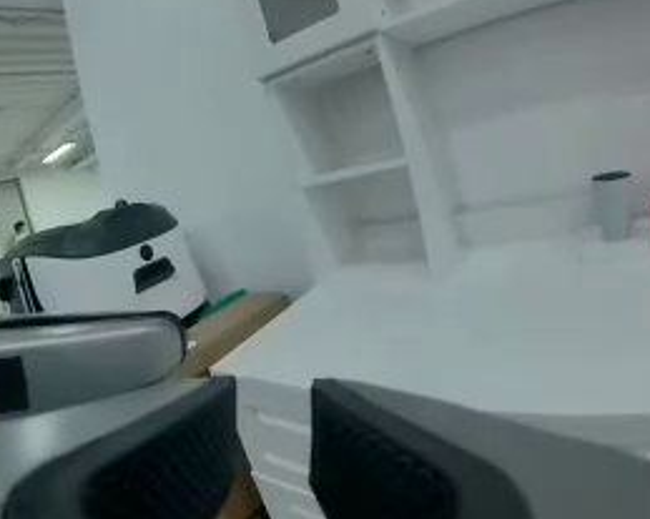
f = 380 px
Q1. Depth check: which is nearer the camera, the point at (x=550, y=214) or the grey-blue cup at (x=608, y=201)?
A1. The grey-blue cup at (x=608, y=201)

Q2. Say the depth of the point at (x=555, y=63).
A2. About 28.0 inches

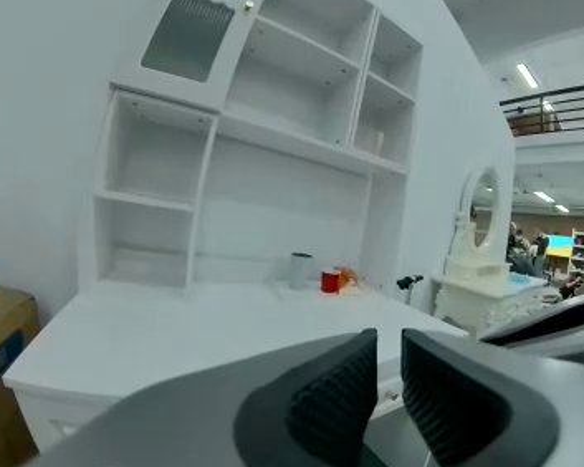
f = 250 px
Q3. Depth check: which is nearer the camera, the grey cup at (x=298, y=267) or the white desk at (x=171, y=337)?
A3. The white desk

Q4. Say the depth of the small red cup at (x=331, y=280).
A4. About 35.2 inches

